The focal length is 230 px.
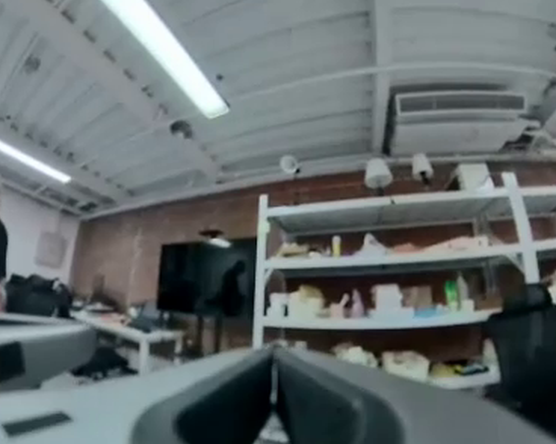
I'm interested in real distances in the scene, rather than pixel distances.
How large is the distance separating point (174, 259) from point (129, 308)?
134.3cm

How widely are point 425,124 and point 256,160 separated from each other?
193.0 centimetres

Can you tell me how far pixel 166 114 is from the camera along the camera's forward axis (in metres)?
2.045

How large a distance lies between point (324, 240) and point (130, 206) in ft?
10.292

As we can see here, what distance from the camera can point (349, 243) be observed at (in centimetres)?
206.9

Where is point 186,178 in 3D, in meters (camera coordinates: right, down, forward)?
(-1.364, -0.658, 3.247)

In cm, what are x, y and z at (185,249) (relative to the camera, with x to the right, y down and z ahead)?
(-93.6, 27.5, 217.1)

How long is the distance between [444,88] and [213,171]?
265.0 cm

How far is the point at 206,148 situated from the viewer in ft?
8.615

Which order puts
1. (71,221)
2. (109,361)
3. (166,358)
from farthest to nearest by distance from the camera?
(71,221), (166,358), (109,361)

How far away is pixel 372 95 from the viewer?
1.853 meters

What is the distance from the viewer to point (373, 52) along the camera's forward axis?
136.0cm

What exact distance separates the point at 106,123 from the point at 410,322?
331.5cm

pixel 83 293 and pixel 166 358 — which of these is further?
pixel 83 293

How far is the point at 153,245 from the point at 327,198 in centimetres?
244.8

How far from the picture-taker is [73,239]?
12.707 ft

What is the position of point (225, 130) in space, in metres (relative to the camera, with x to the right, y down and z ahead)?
(-0.556, -0.991, 2.341)

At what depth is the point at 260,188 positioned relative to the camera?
2690 mm

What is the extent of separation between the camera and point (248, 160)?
2867 millimetres

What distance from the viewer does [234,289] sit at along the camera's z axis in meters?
1.885

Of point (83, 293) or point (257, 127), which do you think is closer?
point (257, 127)

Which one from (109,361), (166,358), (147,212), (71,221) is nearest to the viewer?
(109,361)

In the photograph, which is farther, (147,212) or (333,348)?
(147,212)
